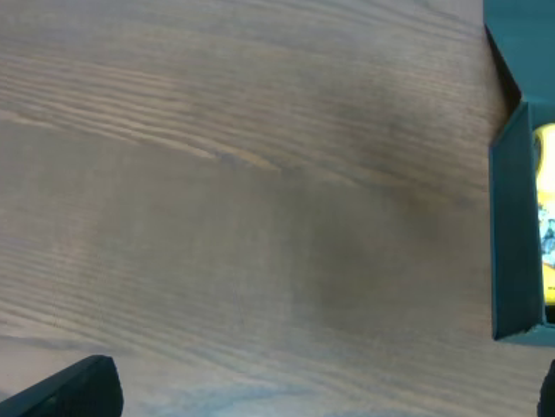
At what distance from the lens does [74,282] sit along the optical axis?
1.319 feet

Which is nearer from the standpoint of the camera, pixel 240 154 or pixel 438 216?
pixel 438 216

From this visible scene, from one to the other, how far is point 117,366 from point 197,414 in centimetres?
7.4

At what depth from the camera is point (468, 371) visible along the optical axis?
0.349 meters

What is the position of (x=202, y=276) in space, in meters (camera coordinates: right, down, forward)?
(-0.062, 0.057, 0.396)

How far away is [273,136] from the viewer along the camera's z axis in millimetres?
443

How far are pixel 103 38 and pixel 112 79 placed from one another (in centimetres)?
5.5

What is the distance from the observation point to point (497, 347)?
13.91 inches

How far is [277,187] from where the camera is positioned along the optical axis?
42.2cm

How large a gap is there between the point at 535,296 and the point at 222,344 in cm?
23.8

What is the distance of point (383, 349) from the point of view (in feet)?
1.183

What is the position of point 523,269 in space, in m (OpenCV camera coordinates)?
(0.182, 0.045, 0.320)

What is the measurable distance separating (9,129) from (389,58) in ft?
1.240

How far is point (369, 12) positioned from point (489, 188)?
0.770 feet

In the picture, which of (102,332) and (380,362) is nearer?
(380,362)

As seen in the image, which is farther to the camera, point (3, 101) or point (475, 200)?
point (3, 101)

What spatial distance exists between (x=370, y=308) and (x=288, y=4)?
1.109ft

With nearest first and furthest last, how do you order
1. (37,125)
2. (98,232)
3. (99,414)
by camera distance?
(99,414), (98,232), (37,125)

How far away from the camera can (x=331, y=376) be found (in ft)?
1.167

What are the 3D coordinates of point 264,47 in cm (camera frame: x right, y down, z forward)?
(-1.2, -16.7, 48.5)

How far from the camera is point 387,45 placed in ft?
1.562

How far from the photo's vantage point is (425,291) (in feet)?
1.231

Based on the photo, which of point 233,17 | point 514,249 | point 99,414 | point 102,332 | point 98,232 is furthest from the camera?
point 233,17
